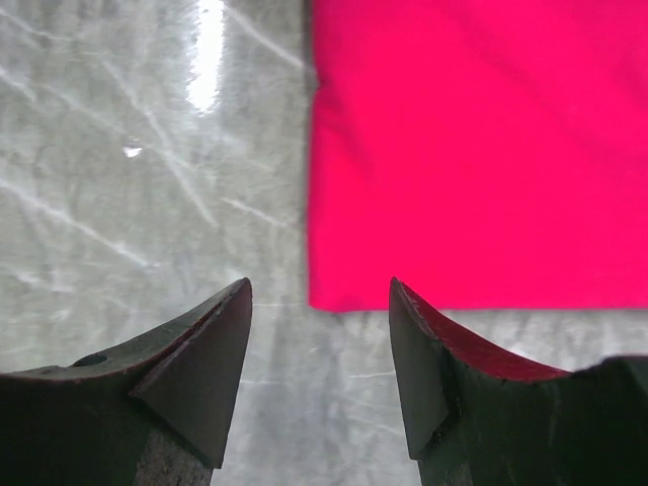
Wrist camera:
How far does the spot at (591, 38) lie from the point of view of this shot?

20.2 cm, roughly.

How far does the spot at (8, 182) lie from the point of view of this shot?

18.9 cm, roughly.

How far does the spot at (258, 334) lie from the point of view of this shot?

20.9 cm, roughly.

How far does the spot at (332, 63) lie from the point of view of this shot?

19.4 cm, roughly.

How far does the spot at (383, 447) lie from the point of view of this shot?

22.2 cm, roughly.

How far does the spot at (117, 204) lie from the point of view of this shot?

19.5 cm, roughly.

